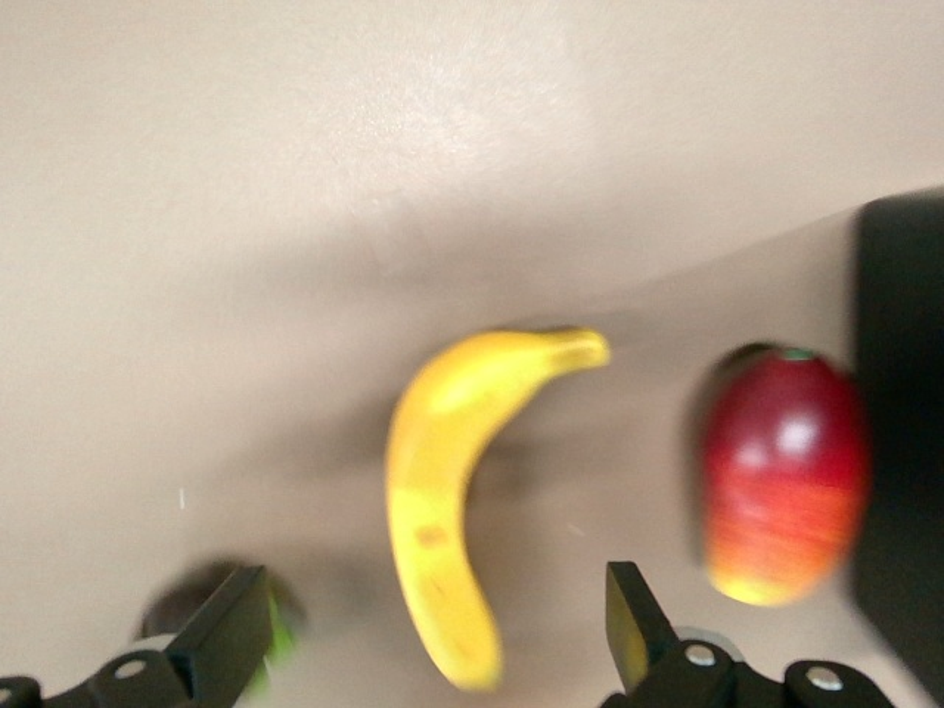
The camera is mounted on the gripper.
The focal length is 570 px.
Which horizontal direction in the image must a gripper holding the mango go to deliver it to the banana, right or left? Left.
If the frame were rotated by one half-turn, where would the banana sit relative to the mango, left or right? Right.
